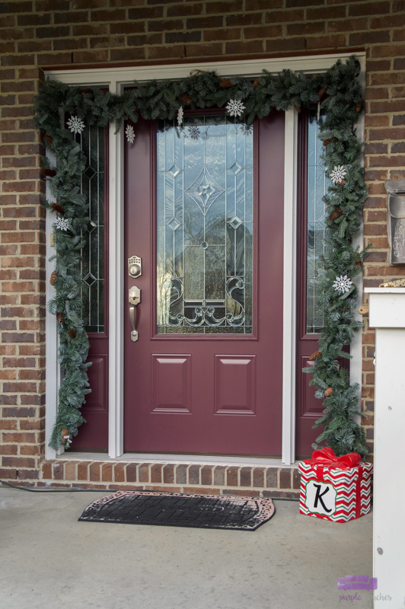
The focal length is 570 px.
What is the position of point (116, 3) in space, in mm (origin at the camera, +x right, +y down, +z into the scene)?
(-508, -1787, 3393)

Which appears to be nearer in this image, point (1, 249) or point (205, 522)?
point (205, 522)

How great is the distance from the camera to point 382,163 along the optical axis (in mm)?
3154

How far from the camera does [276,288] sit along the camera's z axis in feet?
11.3

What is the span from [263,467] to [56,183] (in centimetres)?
209

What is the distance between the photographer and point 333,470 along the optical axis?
9.51 ft

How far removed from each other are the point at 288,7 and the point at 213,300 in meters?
1.74

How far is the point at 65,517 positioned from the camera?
3002mm

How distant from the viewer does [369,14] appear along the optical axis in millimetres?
3170

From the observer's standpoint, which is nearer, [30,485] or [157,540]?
[157,540]

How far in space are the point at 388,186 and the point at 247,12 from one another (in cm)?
129

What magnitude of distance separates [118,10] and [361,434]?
283 cm

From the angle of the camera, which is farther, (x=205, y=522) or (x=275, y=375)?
(x=275, y=375)

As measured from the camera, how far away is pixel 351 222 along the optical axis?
10.4 feet

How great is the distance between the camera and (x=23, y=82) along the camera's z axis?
11.3 ft

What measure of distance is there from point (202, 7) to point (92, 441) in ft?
8.87

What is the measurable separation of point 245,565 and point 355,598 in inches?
19.2

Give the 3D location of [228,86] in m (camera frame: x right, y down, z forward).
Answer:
(0.15, -1.26, 3.31)

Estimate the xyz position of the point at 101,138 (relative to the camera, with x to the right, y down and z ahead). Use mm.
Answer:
(-633, -1044, 3588)

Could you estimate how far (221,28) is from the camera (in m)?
3.31

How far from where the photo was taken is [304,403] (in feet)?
11.3
